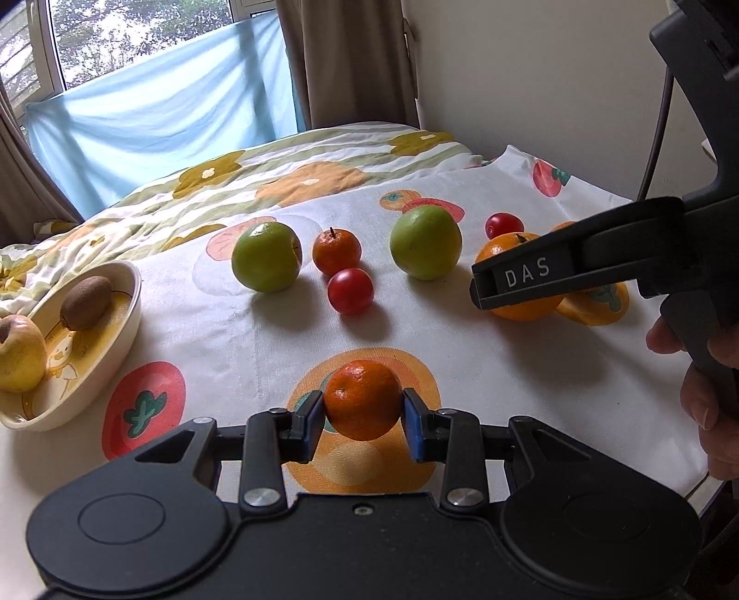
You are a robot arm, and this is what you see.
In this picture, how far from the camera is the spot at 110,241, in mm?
Close to 816 mm.

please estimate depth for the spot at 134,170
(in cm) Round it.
Roughly 121 cm.

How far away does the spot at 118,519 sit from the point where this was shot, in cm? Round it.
About 4 cm.

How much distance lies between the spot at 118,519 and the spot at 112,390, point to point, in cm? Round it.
Roughly 22 cm.

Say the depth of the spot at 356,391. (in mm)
The depth is 134 mm.

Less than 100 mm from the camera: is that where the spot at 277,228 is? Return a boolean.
false

